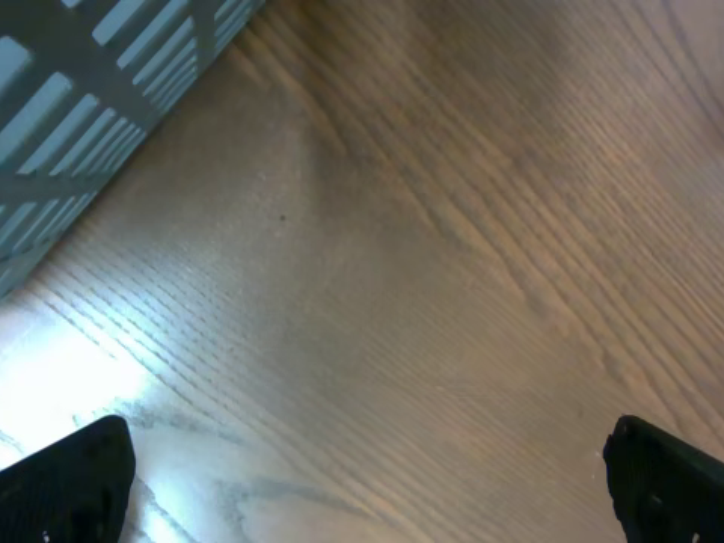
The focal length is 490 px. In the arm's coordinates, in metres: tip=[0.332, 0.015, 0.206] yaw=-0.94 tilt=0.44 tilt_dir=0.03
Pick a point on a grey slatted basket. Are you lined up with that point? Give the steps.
Grey slatted basket: at (32, 85)
Spot straight below the gripper: (274, 293)
Offset right in the image ~ -0.067 m
Offset up in the image ~ 0.074 m
Image right, in the arm's axes = (cos(yaw), sin(yaw)) = (cos(-0.94), sin(-0.94)) = (0.590, -0.808)
Image up, in the arm's axes = (-sin(yaw), cos(yaw)) = (0.808, 0.590)
Move = offset right * image right + offset up * image up = -0.067 * (0.590, -0.808) + 0.074 * (0.808, 0.590) = (0.020, 0.098) m
Goal = tip + move = (0.332, 0.015) + (0.020, 0.098) = (0.352, 0.113) m
Length of the move = sqrt(0.020**2 + 0.098**2) = 0.100 m
Lined up (within 0.02 m)? 0.100 >= 0.02, so no
